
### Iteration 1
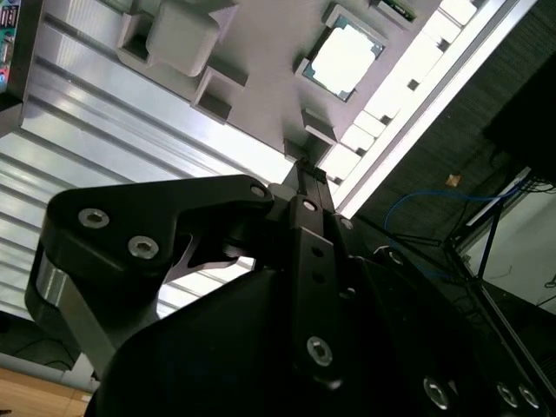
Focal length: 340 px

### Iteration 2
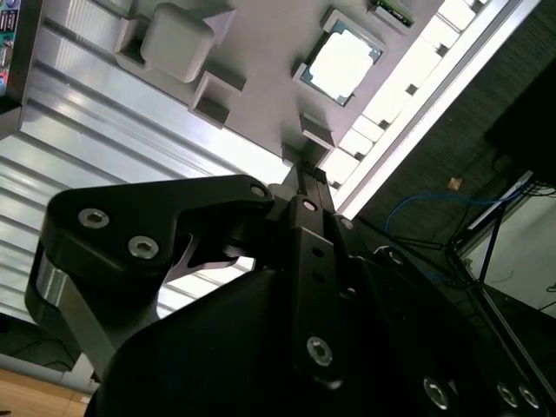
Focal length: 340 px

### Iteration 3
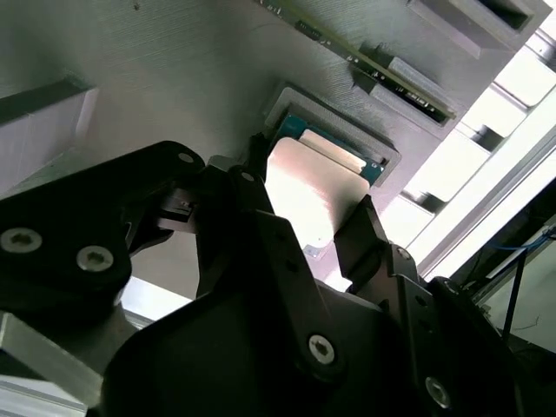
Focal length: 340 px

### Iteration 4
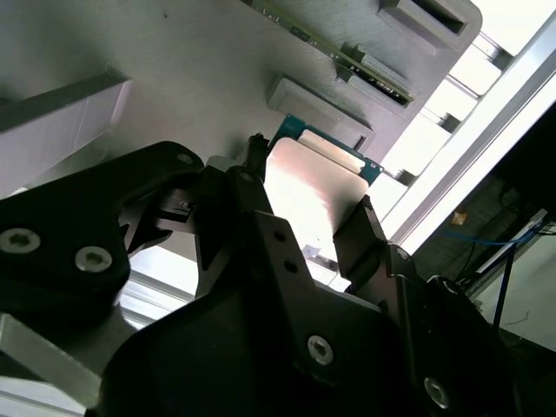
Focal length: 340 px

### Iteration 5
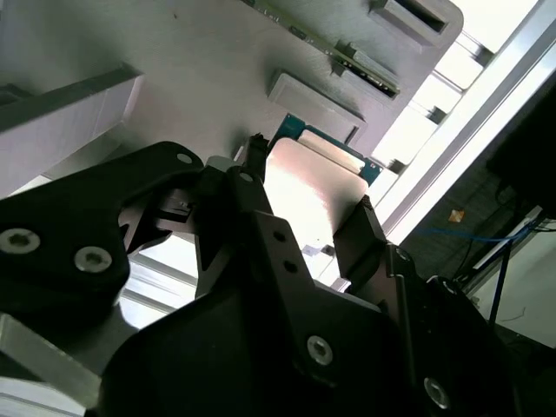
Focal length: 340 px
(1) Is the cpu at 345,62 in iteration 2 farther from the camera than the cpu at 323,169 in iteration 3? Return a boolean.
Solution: true
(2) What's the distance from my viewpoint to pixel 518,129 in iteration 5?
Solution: approx. 1050 mm
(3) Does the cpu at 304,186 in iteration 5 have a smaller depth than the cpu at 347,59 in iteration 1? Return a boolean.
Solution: true
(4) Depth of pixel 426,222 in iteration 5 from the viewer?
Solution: approx. 1221 mm
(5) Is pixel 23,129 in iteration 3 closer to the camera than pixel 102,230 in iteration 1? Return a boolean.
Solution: false
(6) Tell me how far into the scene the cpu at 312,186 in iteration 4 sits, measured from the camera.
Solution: approx. 144 mm
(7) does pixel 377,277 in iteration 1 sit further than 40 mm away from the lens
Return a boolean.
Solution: true
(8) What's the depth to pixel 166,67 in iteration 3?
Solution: approx. 139 mm
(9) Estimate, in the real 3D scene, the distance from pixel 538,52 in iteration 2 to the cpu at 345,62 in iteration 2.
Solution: approx. 1089 mm
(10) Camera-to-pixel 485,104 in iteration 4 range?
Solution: approx. 190 mm
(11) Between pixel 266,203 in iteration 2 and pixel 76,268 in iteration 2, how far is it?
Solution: approx. 60 mm
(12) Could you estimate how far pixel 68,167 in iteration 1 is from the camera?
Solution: approx. 367 mm
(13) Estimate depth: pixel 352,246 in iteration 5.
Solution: approx. 140 mm
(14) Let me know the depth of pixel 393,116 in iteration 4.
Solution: approx. 186 mm
